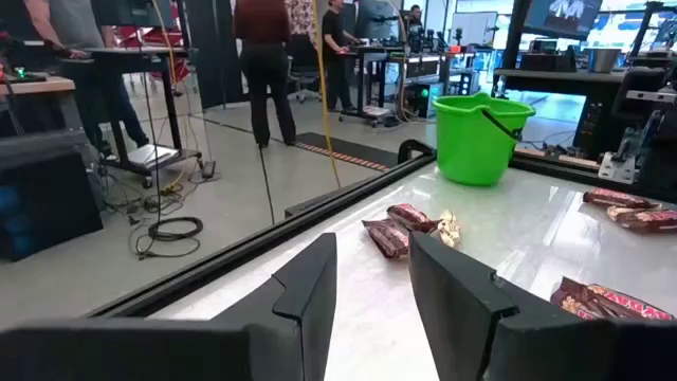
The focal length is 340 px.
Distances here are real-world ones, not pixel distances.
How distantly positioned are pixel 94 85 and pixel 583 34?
9.401 ft

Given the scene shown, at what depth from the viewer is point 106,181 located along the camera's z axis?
2.63 m

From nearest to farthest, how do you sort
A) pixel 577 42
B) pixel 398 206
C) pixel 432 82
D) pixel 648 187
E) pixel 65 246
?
1. pixel 398 206
2. pixel 648 187
3. pixel 577 42
4. pixel 65 246
5. pixel 432 82

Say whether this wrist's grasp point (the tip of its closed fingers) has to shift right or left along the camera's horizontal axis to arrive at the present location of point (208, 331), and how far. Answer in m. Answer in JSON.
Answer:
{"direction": "left", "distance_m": 0.024}

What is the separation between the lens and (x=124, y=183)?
8.592ft

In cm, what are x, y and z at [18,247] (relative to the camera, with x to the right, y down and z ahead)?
(-164.8, 27.1, 173.4)

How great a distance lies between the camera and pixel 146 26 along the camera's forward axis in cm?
244.5

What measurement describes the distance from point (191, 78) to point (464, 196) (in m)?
4.30

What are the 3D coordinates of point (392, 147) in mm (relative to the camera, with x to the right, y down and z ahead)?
(532, -479, 3547)

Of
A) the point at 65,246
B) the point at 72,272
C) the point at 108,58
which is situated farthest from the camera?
the point at 108,58

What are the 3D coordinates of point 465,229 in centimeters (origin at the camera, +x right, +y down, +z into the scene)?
(16.8, 4.7, 46.1)

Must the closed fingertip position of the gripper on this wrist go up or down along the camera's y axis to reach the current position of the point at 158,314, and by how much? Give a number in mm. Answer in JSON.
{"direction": "down", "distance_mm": 91}

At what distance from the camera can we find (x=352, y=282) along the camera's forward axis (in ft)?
1.17

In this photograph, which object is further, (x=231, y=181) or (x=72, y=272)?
(x=231, y=181)

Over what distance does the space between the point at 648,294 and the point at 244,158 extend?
125.34 inches

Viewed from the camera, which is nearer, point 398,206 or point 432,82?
point 398,206

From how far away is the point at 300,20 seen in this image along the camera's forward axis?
16.631 feet

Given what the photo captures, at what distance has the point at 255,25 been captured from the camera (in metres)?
2.62

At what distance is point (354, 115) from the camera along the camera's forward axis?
14.868 ft

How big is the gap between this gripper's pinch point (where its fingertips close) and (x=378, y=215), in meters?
0.38

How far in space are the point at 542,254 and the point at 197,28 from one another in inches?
197.35

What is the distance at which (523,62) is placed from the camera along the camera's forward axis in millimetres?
1173

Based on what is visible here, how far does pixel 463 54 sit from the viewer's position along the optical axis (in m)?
4.53

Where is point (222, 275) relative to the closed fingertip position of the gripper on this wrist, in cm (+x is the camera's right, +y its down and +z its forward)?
(-13.5, 6.7, 25.2)

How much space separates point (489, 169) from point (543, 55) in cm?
81.9

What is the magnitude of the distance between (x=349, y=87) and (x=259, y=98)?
1.85 metres

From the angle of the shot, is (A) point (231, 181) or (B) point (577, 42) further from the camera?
(A) point (231, 181)
